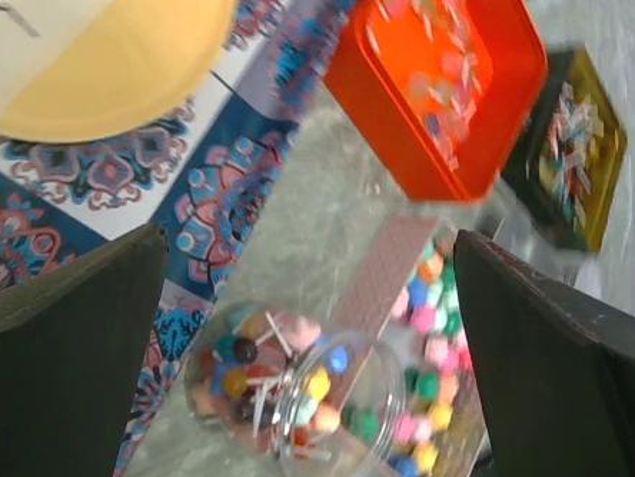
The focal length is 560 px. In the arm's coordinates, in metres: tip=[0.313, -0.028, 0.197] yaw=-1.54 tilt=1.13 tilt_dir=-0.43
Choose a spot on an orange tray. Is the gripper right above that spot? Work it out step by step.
Orange tray: at (376, 60)
Spot straight below the gripper: (75, 223)
Error right in the picture: about 0.163 m
Error up in the picture: about 0.104 m
Picture right, in the arm's axes = (cos(yaw), sin(yaw)) = (cos(-1.54), sin(-1.54)) = (0.031, -1.000)
Picture up, in the arm's axes = (-sin(yaw), cos(yaw)) = (1.000, 0.031)
Move = error right * picture right + error up * picture up = 0.163 * (0.031, -1.000) + 0.104 * (1.000, 0.031) = (0.109, -0.160) m
Target = tip + move = (0.313, -0.028) + (0.109, -0.160) = (0.422, -0.188) m
Distance to move = sqrt(0.109^2 + (-0.160)^2) = 0.194 m
Lined up (within 0.02 m)? 0.194 >= 0.02, so no
